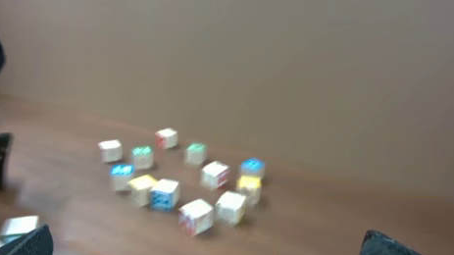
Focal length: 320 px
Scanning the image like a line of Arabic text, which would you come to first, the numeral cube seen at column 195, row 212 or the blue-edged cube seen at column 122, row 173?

the numeral cube

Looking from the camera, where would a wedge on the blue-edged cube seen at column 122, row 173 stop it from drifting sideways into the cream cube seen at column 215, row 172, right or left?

right

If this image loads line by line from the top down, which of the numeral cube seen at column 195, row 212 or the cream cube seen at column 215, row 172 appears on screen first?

the cream cube

